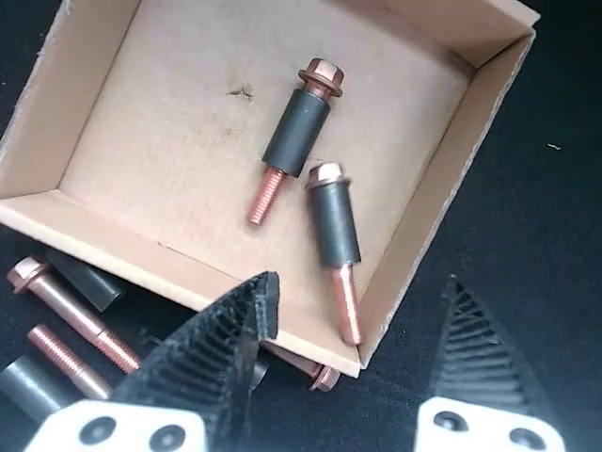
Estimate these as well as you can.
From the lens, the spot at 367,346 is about 182 mm away.
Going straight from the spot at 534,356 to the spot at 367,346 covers 101 mm.
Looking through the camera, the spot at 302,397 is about 218 mm away.
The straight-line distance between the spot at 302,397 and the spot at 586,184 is 179 mm.
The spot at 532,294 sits 218 mm from the camera.
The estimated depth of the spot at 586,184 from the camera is 215 mm.
